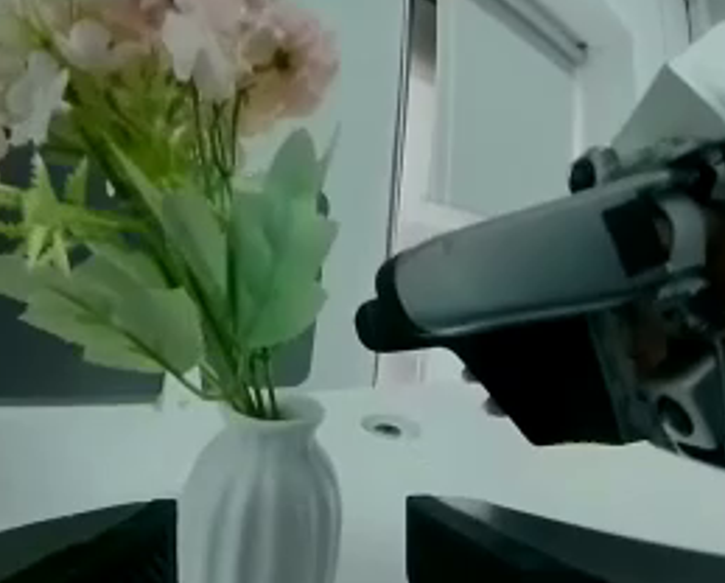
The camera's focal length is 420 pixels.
Less than 0.3 metres from the camera: is that where the bunched stems at (230, 368) is? Return JSON.
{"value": true}
Less than 2 metres from the camera: is that where the spot at pixel (342, 234) is? Return JSON.
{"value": true}
Less than 0.04 metres from the camera: is that where the flowers at (138, 116) is? Return JSON.
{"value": false}
Less than 2 metres from the camera: is that where the spot at pixel (527, 172) is? Return JSON.
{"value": true}
Less than 0.23 metres from the camera: is that where the white ribbed vase at (261, 567) is? Return JSON.
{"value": true}
Less than 0.05 metres from the camera: is that where the spot at pixel (169, 242) is? Return JSON.
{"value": false}
The spot at pixel (614, 449) or the spot at pixel (267, 113), farther from camera? Return JSON.
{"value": "spot at pixel (614, 449)"}
Looking at this photo, what's the depth of the spot at pixel (286, 435)? Give it in meters. Return JSON.
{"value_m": 0.128}
